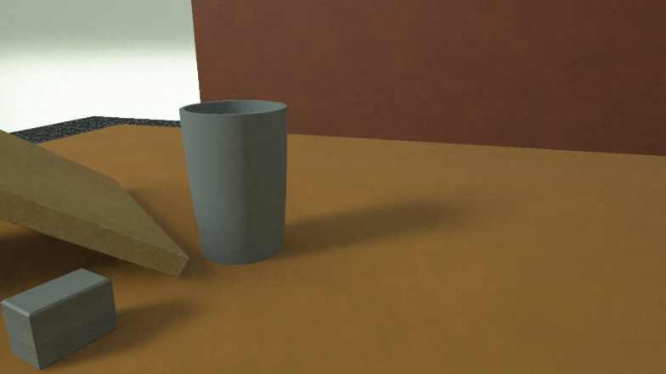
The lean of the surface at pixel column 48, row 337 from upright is 0 deg.
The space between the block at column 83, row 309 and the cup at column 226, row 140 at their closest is 0.061 m.
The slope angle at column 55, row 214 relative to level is 89 deg.
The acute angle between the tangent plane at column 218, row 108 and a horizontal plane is 89 deg.
